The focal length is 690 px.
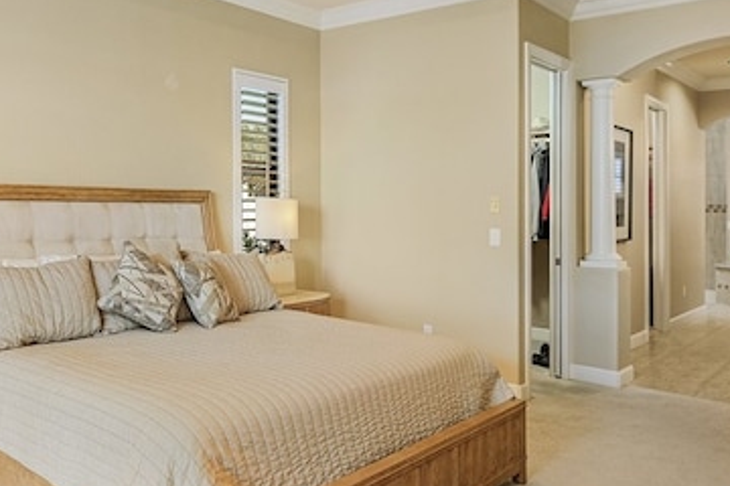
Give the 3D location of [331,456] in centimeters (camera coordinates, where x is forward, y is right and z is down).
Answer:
(234, -12, 72)

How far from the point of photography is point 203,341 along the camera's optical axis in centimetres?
312

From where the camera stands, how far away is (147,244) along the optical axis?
4052mm

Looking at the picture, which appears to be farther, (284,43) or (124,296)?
(284,43)

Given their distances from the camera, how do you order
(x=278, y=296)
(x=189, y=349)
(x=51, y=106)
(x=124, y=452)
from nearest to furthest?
(x=124, y=452) < (x=189, y=349) < (x=51, y=106) < (x=278, y=296)

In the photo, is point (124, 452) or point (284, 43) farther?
point (284, 43)

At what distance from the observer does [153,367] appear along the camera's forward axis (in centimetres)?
259

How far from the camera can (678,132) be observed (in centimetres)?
842

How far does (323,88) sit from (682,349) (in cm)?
421

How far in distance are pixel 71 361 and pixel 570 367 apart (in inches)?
163

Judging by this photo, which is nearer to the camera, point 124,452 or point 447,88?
point 124,452

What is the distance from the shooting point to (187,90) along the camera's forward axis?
452cm

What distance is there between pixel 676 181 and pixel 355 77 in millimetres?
4714

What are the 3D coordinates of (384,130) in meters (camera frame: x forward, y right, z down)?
(5.33, 0.13, -0.86)

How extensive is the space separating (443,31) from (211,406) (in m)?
3.66

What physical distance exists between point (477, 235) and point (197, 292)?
7.12 feet

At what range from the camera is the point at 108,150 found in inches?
158

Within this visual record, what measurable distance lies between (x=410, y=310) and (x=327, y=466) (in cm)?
299

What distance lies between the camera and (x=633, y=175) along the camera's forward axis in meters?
6.93

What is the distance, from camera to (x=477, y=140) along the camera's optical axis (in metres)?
4.91

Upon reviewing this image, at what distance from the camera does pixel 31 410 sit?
2.38 metres

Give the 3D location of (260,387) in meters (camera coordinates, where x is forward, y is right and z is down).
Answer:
(2.35, -0.36, 0.50)

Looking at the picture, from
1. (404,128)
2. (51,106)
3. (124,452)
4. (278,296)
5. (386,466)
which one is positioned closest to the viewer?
(124,452)
